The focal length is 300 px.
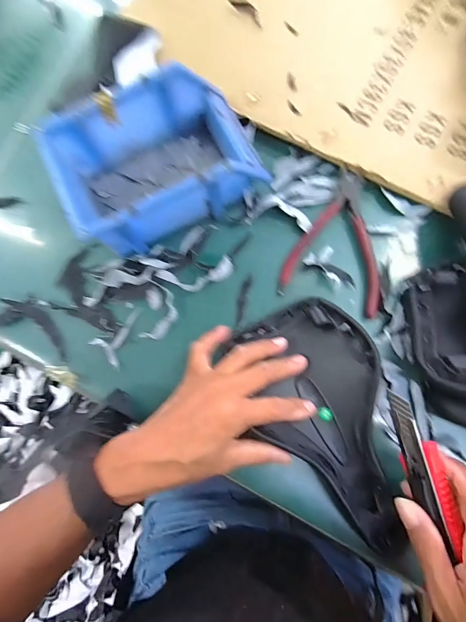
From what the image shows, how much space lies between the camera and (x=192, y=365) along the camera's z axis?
10.69 inches

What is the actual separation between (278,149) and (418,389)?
0.28 metres

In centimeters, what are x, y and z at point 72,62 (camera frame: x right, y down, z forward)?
(-19.4, -30.0, 36.8)

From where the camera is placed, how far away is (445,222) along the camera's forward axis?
0.30 metres

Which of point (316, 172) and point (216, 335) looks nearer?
point (216, 335)

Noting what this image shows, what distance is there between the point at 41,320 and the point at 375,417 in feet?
1.13

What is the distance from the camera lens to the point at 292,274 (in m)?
0.31

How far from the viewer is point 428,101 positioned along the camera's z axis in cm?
31.5

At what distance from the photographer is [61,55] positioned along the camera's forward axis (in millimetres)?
370

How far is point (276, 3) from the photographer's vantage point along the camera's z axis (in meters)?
0.34

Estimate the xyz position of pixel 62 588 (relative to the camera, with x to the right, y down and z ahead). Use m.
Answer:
(-0.498, 0.811, 0.888)

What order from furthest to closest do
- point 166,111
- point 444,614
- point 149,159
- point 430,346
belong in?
point 149,159, point 166,111, point 430,346, point 444,614

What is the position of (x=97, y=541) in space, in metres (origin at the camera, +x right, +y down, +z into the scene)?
(-0.376, 0.640, 0.844)

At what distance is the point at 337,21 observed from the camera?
338 mm

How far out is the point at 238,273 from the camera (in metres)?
0.31

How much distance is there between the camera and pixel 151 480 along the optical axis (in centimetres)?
21.4

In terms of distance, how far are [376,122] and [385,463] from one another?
332 mm

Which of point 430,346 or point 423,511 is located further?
point 430,346

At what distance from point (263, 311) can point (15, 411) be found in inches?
38.72

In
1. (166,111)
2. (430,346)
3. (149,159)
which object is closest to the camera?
(430,346)

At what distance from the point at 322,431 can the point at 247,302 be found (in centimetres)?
13.8

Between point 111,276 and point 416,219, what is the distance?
0.31 m

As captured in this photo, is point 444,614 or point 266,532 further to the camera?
point 266,532
